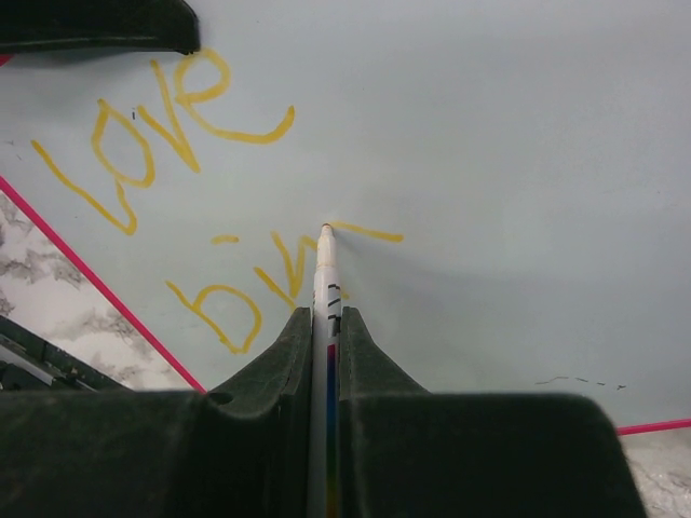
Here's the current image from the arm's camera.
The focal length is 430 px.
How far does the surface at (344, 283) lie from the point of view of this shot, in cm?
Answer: Approximately 20.2 cm.
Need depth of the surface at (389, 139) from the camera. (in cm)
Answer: 15.9 cm or so.
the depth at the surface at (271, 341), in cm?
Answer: Looks like 23.3 cm.
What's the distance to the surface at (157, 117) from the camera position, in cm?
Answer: Close to 16.7 cm.
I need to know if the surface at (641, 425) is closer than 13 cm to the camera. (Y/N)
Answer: N
